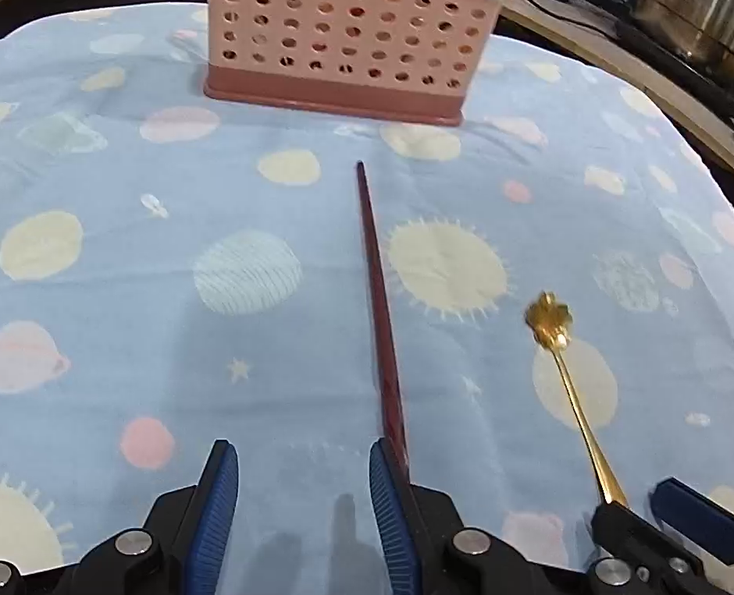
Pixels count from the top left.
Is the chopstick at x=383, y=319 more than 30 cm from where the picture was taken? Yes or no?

no

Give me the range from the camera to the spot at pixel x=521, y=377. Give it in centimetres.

approximately 20.3 cm

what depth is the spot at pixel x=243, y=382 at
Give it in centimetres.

approximately 17.2 cm

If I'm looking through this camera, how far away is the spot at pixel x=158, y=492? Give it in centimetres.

approximately 13.8 cm

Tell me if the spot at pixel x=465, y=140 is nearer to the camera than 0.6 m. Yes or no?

yes

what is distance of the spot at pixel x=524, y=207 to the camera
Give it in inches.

approximately 11.1 in

